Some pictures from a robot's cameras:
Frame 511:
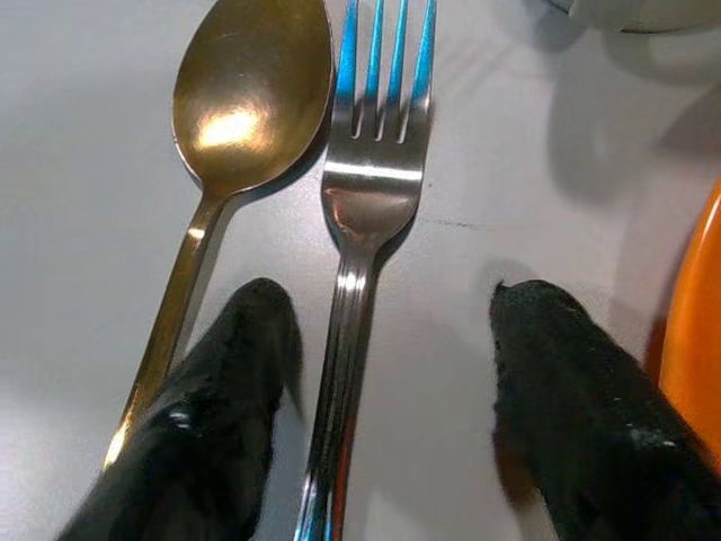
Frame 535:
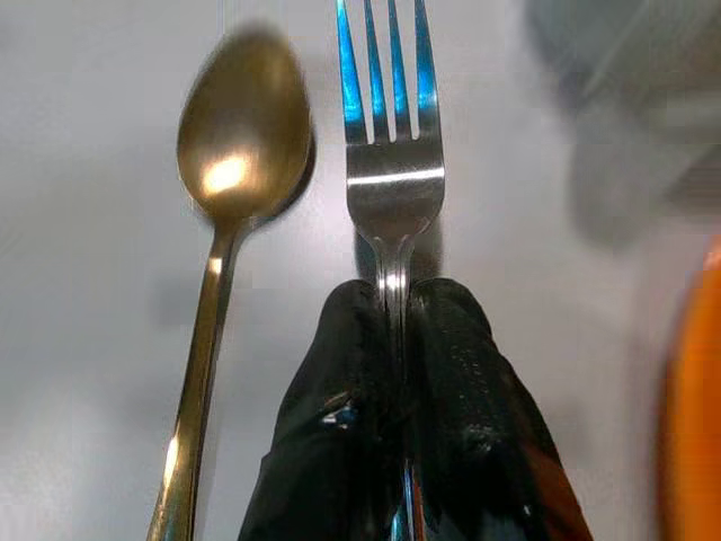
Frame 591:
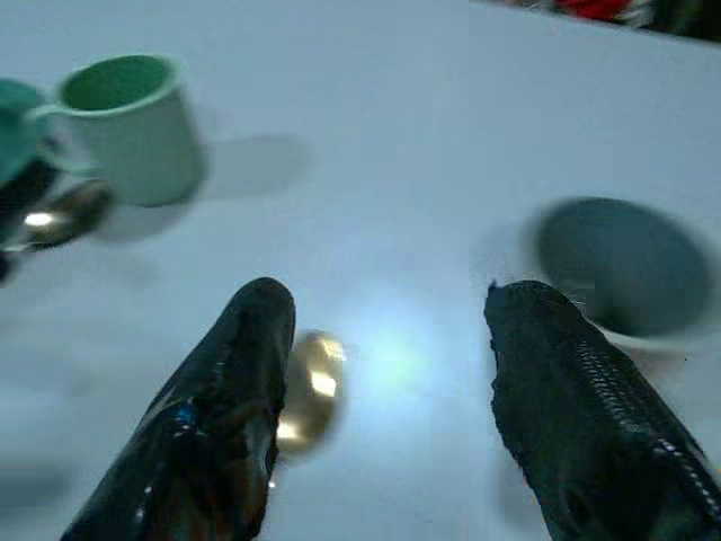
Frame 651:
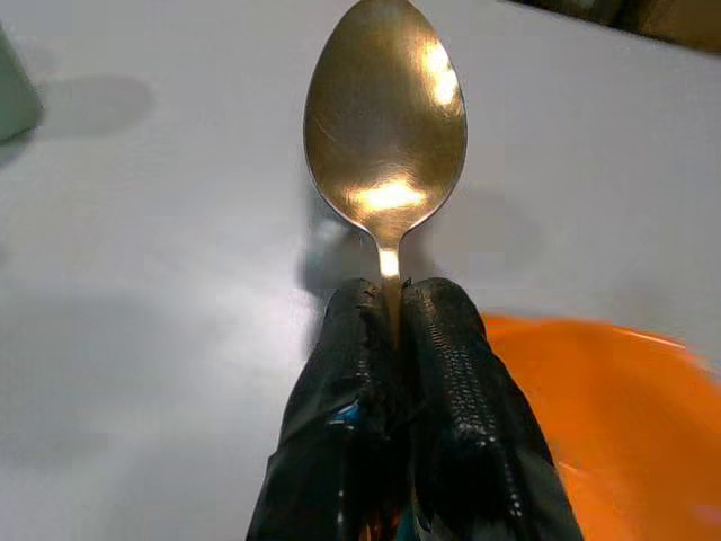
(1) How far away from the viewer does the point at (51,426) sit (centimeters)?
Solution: 22.3 cm
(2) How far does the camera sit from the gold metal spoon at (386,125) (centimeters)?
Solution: 12.3 cm
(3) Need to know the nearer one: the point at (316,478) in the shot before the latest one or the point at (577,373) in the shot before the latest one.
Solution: the point at (577,373) in the shot before the latest one
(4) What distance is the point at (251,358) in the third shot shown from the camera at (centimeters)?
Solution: 7.1 cm
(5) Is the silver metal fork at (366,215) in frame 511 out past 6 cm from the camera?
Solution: yes
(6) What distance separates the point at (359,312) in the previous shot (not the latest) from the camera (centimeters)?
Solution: 26.5 cm
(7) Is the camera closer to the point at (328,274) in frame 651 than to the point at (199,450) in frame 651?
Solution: no
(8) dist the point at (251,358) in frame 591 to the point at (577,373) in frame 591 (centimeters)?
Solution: 4.8 cm
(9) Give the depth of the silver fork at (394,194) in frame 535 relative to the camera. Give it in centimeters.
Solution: 10.9 cm
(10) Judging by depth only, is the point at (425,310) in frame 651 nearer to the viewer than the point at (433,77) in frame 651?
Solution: yes
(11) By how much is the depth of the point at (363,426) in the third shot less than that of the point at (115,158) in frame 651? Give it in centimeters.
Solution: 10.9 cm
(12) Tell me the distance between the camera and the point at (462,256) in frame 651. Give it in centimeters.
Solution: 31.0 cm
